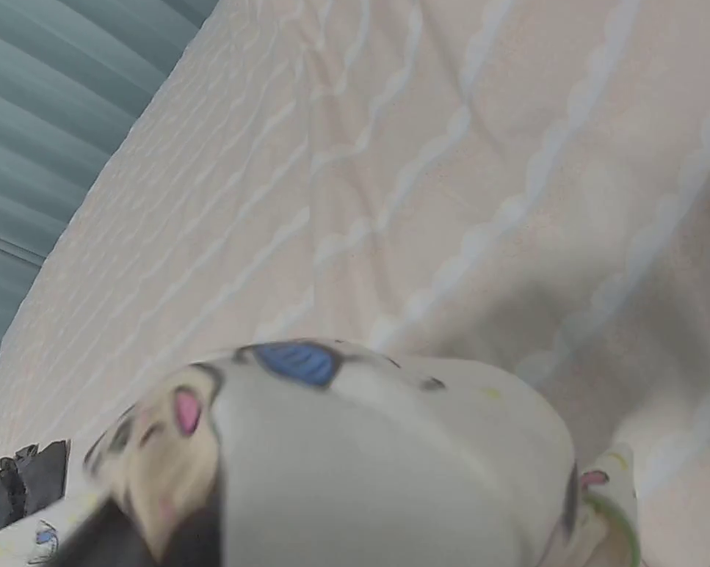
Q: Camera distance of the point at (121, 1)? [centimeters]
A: 90.4 cm
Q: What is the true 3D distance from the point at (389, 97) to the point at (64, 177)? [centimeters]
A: 144.8 cm
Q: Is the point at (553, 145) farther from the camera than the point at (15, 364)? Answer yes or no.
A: no
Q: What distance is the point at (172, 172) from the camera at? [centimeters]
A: 58.6 cm
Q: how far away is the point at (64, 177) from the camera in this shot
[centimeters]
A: 115.4 cm
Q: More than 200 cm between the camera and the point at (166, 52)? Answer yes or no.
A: no
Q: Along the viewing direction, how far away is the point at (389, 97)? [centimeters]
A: 32.0 cm
